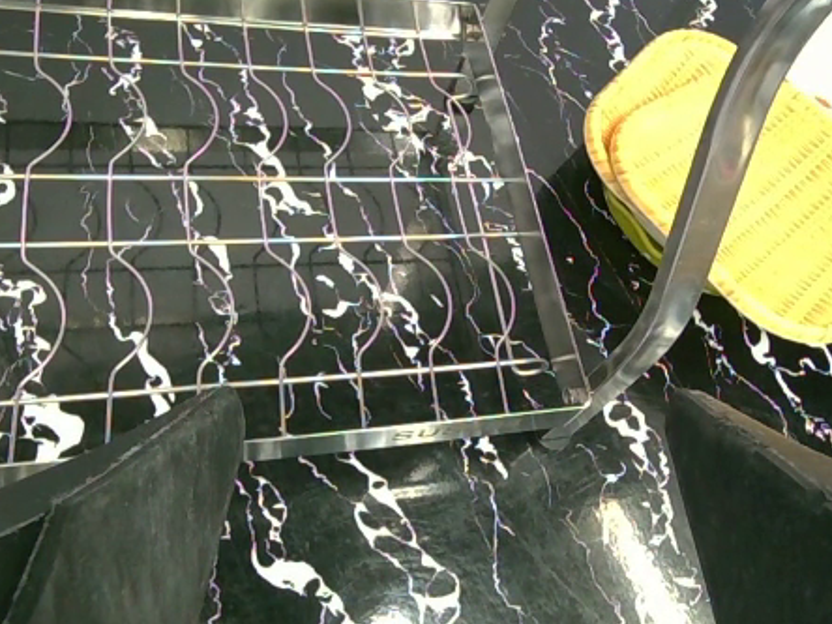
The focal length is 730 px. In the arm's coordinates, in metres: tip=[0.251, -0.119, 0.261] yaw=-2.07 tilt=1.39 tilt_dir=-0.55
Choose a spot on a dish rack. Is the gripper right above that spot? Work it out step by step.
Dish rack: at (152, 192)
Going straight down, the gripper lands at: (327, 596)
Offset right in the picture ~ -0.127 m
Offset up in the picture ~ 0.222 m
Picture right, in the arm's axes = (cos(yaw), sin(yaw)) = (cos(-2.07), sin(-2.07)) = (-0.479, -0.878)
Picture up, in the arm's axes = (-sin(yaw), cos(yaw)) = (0.878, -0.479)
Move = offset right * picture right + offset up * picture up = -0.127 * (-0.479, -0.878) + 0.222 * (0.878, -0.479) = (0.256, 0.005) m
New position = tip + move = (0.251, -0.119) + (0.256, 0.005) = (0.507, -0.114) m
Length of the move = sqrt(0.256**2 + 0.005**2) = 0.256 m
Lined up (within 0.02 m)? 0.256 >= 0.02, so no
